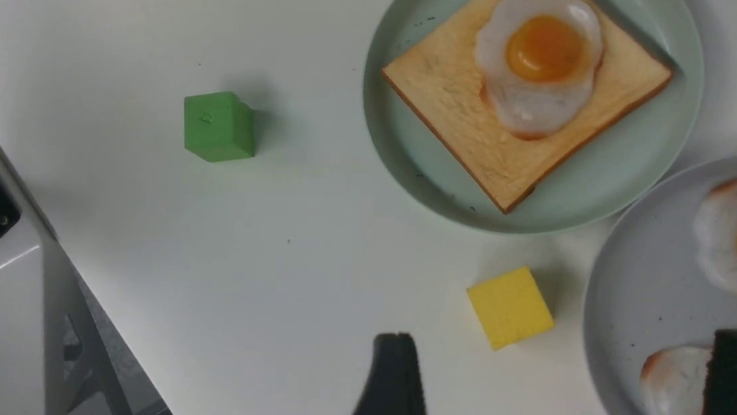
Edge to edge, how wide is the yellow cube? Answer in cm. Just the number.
3.4
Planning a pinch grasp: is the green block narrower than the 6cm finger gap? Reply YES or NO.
YES
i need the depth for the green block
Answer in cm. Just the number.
38.9
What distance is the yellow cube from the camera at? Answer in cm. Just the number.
32.3
